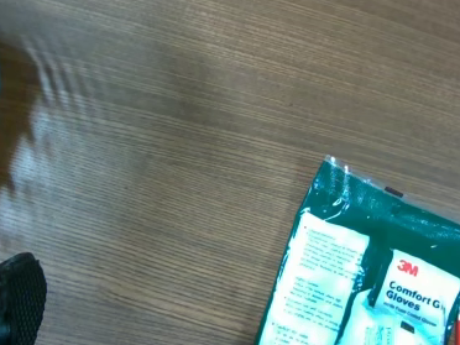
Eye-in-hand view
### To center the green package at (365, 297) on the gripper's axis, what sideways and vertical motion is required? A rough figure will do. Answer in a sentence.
To line the gripper up with the green package at (365, 297) in its own frame, it should move 8 cm right and 15 cm down.

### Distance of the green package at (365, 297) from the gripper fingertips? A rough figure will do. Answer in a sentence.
The distance separating the green package from the fingertips is 22 cm.

